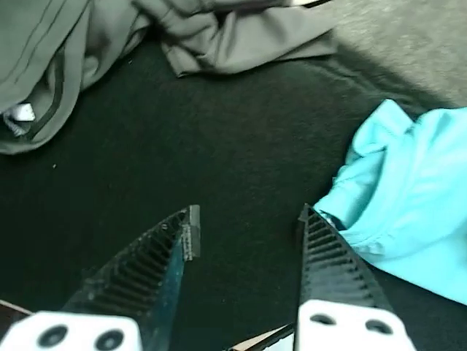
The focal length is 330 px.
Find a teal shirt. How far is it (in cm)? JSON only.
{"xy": [396, 197], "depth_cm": 23.0}
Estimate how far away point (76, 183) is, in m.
0.270
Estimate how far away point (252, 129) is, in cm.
24.9
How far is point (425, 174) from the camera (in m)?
0.231
